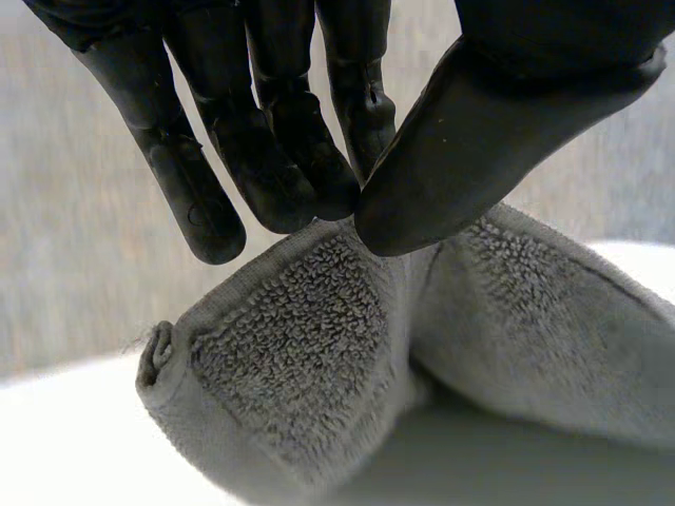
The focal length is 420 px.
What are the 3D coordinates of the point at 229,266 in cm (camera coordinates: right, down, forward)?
(-16.9, 1.5, 64.2)

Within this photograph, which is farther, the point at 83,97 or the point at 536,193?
the point at 536,193

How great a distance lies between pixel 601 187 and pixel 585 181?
0.05m

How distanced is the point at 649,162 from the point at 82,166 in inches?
45.05

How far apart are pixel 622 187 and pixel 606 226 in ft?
0.32

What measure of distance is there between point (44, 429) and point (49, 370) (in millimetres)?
159

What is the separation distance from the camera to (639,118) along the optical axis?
36.25 inches

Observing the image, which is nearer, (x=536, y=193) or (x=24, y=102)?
(x=24, y=102)

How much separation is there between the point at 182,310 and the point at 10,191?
27.0cm

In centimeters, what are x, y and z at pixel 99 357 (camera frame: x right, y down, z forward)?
(-34.6, 14.7, 59.4)

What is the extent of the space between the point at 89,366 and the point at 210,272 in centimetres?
21.0

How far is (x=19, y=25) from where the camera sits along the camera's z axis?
50.9cm

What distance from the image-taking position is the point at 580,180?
886 mm

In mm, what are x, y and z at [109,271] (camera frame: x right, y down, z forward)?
(-326, 21, 585)

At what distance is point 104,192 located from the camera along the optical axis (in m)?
0.57

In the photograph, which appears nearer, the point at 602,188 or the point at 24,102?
the point at 24,102

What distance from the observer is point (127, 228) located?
585 mm

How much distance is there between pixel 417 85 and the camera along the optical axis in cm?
71.6

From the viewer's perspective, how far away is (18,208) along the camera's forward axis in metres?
0.54

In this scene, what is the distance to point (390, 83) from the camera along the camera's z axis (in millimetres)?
698

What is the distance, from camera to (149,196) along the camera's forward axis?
1.933 feet
